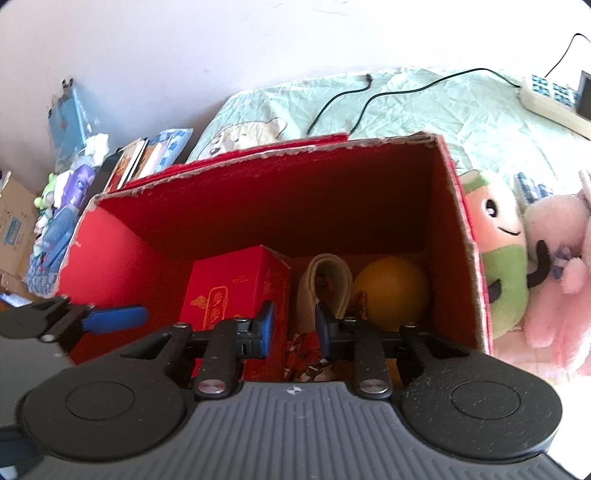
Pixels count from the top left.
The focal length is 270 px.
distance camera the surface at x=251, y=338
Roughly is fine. 9 centimeters.
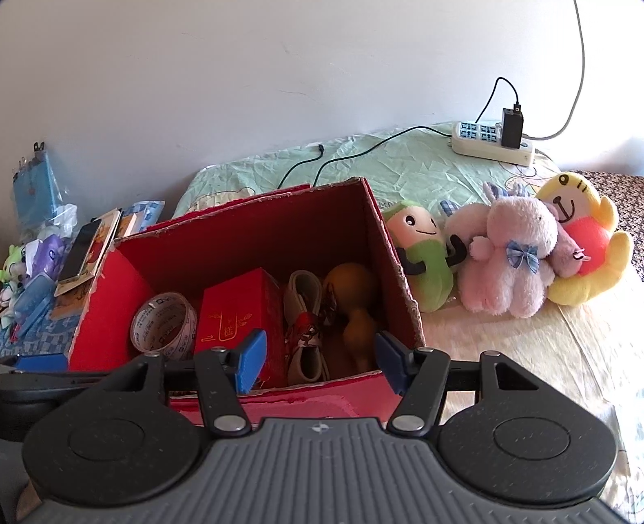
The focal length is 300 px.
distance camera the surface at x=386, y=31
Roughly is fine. 46 centimeters.
